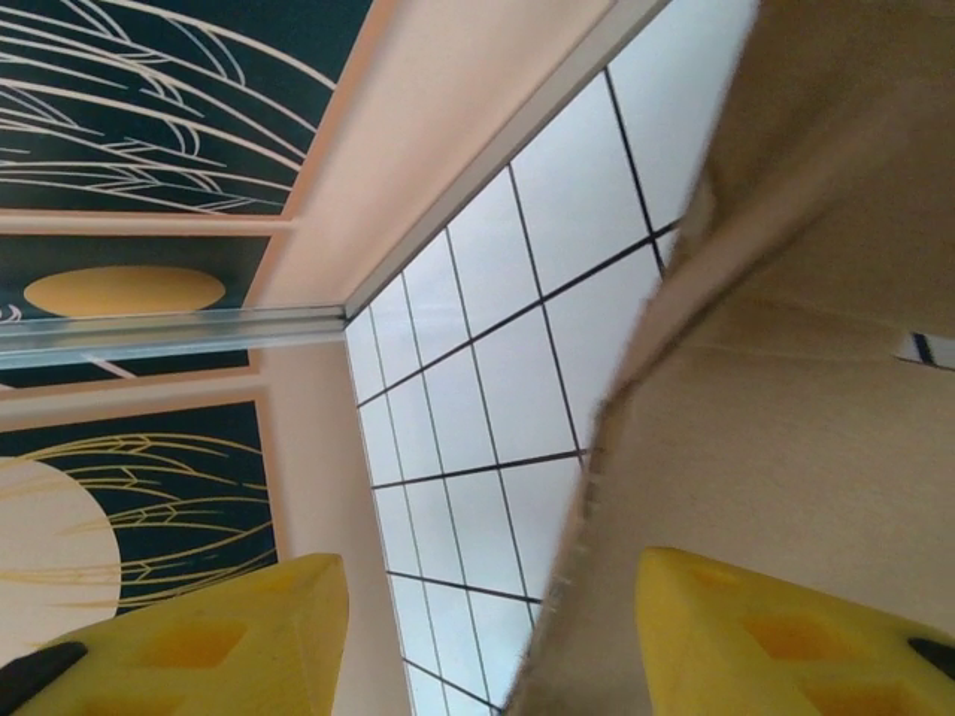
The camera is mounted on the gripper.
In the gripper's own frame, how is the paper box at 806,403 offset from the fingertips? 0.118 m to the right; 0.036 m down; 0.118 m forward
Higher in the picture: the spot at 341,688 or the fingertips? the fingertips
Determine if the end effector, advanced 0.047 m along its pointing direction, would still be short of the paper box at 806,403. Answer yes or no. yes
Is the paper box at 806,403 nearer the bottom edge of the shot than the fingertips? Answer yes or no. no
